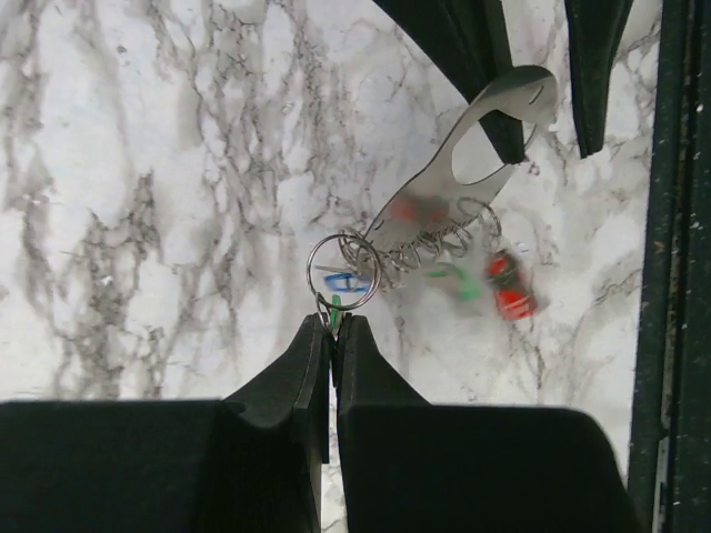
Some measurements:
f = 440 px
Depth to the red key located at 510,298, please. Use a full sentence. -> The red key located at 510,298 appears at a camera distance of 31.8 centimeters.
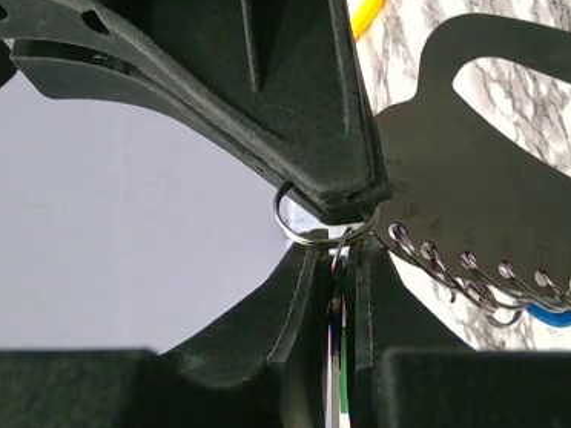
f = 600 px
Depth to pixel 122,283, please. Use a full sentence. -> Pixel 122,283 appears at a camera distance of 69.1 centimeters.
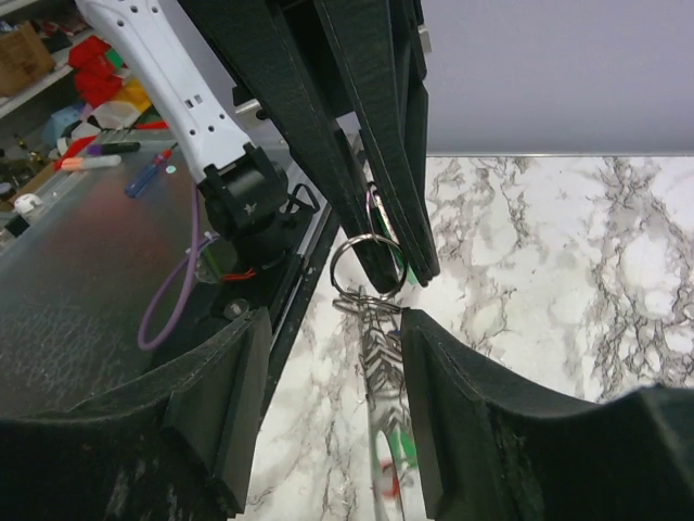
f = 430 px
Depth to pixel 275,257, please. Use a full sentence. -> Pixel 275,257 appears at a camera distance of 52.1 centimeters.
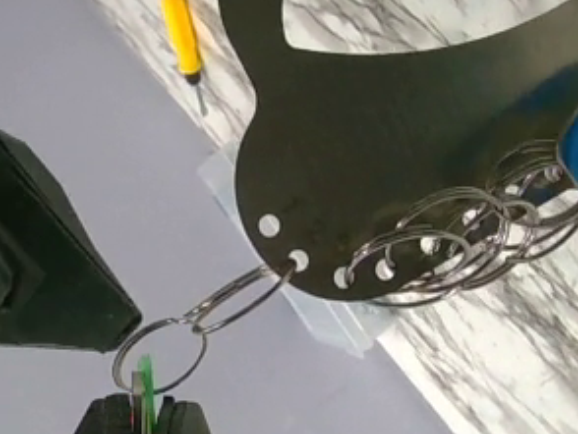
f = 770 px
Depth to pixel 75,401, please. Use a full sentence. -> Pixel 75,401 appears at a camera distance of 71.3 centimeters.
